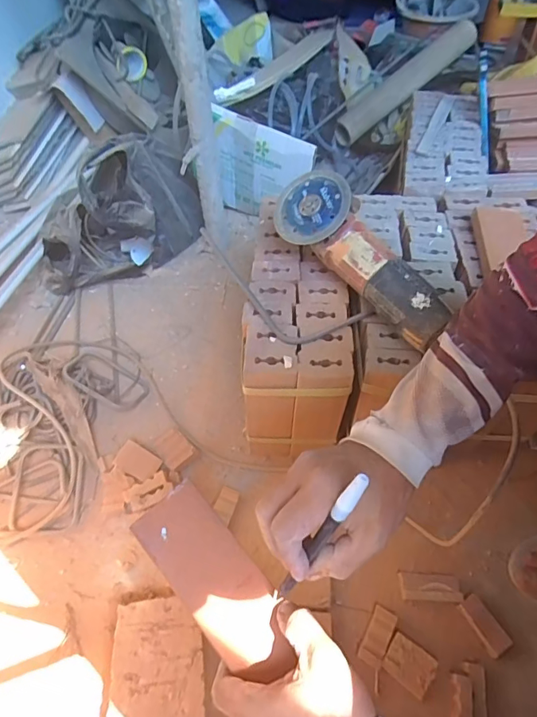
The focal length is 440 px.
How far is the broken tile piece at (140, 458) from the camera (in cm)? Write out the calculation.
Endpoints: (118, 450), (154, 474)
Real size ~ 6.4 cm
Size in pixels = sqrt((154 - 118)**2 + (474 - 450)**2) = 43 px
Depth = focal length * real size / size in pixels = 440 * 6.4 / 43 = 65.5 cm
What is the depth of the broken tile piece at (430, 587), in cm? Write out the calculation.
Endpoints: (399, 586), (460, 590)
Real size ~ 8.0 cm
Size in pixels = sqrt((460 - 399)**2 + (590 - 586)**2) = 61 px
Depth = focal length * real size / size in pixels = 440 * 8.0 / 61 = 57.7 cm
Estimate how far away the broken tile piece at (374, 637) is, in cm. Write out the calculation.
Endpoints: (388, 610), (366, 664)
Real size ~ 7.2 cm
Size in pixels = sqrt((388 - 366)**2 + (664 - 610)**2) = 58 px
Depth = focal length * real size / size in pixels = 440 * 7.2 / 58 = 54.6 cm
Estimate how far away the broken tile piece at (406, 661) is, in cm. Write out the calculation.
Endpoints: (388, 647), (433, 681)
Real size ~ 6.7 cm
Size in pixels = sqrt((433 - 388)**2 + (681 - 647)**2) = 56 px
Depth = focal length * real size / size in pixels = 440 * 6.7 / 56 = 52.6 cm
